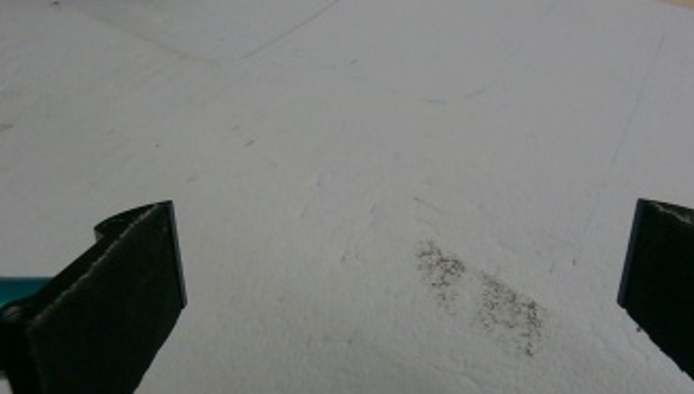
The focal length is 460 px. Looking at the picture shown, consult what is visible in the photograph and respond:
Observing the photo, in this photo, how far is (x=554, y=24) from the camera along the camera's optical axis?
30.0 cm

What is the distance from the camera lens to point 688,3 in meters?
0.327

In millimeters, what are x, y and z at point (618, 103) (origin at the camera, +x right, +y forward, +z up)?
(142, 240, 49)

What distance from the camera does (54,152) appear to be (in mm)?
219

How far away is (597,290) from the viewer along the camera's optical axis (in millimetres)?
164

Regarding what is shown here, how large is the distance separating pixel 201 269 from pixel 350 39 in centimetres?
17.9

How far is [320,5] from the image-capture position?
1.055 feet

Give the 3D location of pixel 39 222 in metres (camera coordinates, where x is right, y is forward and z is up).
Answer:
(-0.126, 0.189, -0.010)

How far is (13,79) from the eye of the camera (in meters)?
0.261

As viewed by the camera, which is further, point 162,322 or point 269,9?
point 269,9

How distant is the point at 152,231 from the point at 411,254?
11.4 centimetres

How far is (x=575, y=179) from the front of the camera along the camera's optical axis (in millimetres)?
202

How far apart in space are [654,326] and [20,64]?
12.90 inches

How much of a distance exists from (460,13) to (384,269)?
214 mm

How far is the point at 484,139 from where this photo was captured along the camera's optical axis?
22.2 centimetres

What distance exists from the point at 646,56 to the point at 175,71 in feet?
0.909

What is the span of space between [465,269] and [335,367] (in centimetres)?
6.0

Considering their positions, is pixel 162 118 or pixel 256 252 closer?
pixel 256 252

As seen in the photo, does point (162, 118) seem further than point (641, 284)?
Yes

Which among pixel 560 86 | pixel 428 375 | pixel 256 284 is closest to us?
pixel 428 375

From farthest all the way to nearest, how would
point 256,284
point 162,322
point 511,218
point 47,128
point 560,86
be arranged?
point 560,86, point 47,128, point 511,218, point 256,284, point 162,322

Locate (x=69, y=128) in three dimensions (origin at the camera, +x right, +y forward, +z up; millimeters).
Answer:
(-138, 230, 34)

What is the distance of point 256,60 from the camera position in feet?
0.891
